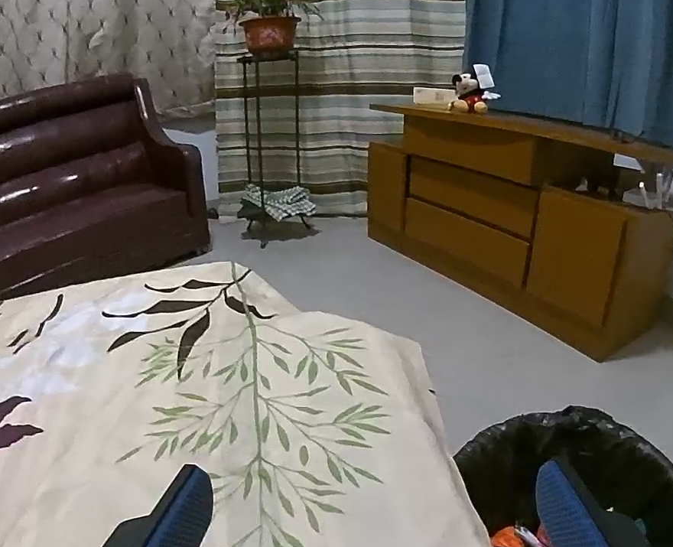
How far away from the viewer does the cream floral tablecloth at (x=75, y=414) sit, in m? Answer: ~0.291 meters.
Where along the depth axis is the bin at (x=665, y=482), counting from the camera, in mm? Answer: ~325 millimeters.
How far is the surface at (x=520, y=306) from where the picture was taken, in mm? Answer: ~1588 millimeters.
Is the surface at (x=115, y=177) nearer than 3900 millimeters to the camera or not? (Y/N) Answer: Y.
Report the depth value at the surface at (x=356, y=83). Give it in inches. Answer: ~93.9 inches.
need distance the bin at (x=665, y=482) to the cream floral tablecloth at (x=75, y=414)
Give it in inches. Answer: ~19.9 inches.
